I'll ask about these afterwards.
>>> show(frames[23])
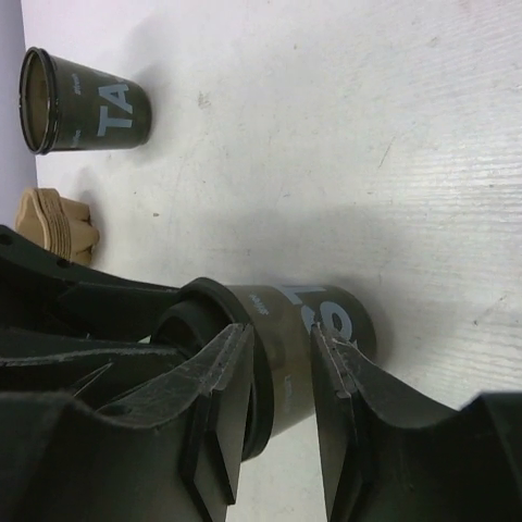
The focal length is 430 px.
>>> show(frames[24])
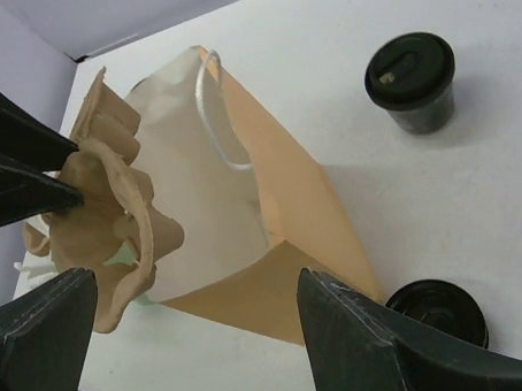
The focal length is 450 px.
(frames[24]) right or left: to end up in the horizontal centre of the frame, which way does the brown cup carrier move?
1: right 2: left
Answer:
1: right
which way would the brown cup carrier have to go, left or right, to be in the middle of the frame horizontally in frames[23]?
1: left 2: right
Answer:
2: right
